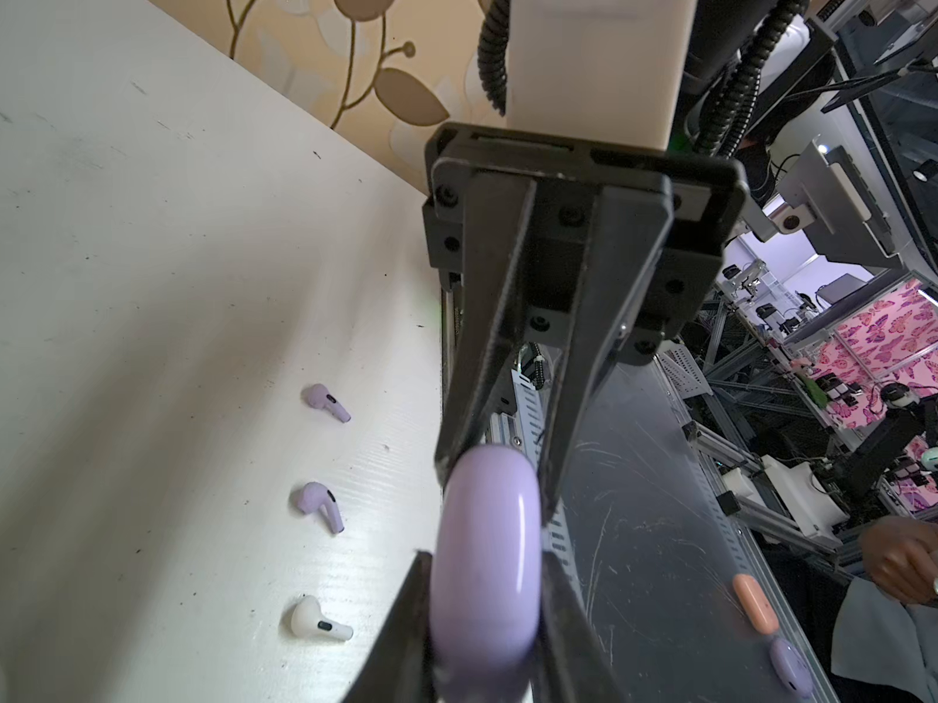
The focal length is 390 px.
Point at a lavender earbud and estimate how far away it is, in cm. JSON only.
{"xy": [317, 496], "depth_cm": 22.3}
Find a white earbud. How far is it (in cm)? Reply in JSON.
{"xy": [309, 623], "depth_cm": 19.1}
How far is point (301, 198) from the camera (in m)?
0.393
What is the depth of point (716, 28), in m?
0.144
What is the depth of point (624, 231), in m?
0.110
